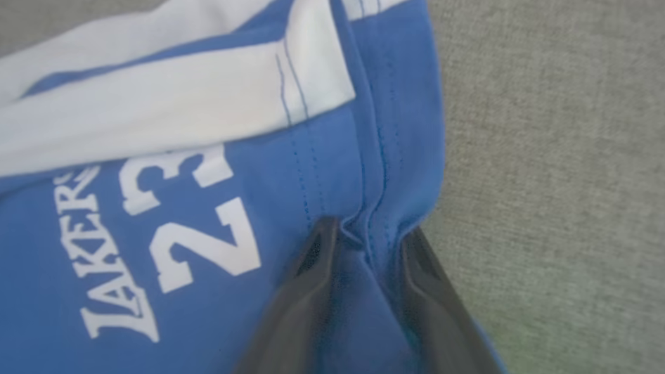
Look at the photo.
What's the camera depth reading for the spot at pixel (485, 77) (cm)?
10.3 cm
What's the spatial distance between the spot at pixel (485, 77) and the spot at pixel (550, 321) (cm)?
7.3 cm
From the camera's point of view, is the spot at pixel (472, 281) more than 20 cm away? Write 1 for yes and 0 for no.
0
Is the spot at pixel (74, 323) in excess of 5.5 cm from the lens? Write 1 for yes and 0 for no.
1
